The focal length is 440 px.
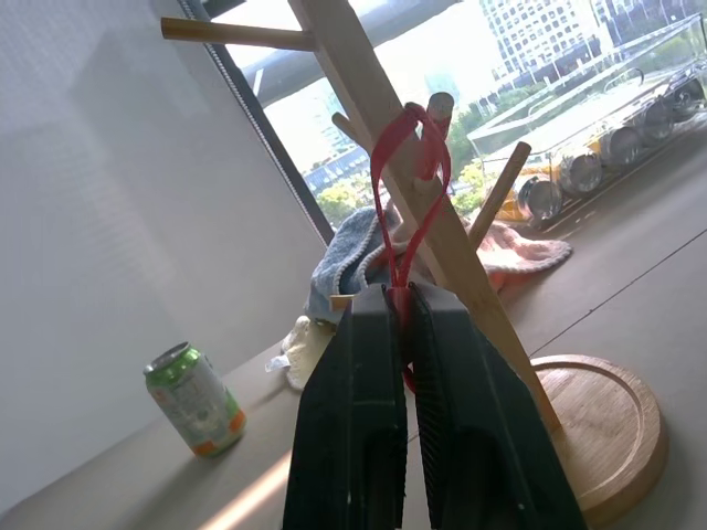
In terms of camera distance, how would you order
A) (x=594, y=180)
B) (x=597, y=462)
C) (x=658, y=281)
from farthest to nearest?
(x=594, y=180) → (x=658, y=281) → (x=597, y=462)

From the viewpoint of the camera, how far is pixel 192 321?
2.449ft

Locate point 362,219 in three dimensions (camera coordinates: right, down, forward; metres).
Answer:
(0.011, -0.056, 0.523)

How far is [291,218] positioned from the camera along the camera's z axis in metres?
0.80

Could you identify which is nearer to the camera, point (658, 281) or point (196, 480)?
point (658, 281)

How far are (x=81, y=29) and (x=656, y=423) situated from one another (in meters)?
0.91

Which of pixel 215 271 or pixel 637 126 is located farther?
pixel 215 271

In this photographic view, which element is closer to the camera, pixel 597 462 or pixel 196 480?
pixel 597 462

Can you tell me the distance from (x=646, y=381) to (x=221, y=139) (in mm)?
718

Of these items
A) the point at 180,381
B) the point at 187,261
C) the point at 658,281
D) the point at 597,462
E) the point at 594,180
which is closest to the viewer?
the point at 597,462

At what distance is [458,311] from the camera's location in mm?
81

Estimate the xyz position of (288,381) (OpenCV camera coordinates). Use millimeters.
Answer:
(-77, 138, 520)

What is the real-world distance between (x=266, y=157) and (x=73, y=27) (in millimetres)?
368

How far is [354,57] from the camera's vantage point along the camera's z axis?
0.613 feet

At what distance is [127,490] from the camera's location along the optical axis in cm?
47.8

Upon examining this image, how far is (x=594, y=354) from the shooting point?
0.29 meters

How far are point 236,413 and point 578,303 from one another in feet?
1.14

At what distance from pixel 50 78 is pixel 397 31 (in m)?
0.63

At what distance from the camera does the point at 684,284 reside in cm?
31.2

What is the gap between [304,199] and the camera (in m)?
0.82

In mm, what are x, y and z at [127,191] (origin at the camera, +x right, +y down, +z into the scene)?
(-376, -124, 722)

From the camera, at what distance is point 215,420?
1.434ft

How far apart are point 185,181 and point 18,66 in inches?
11.85
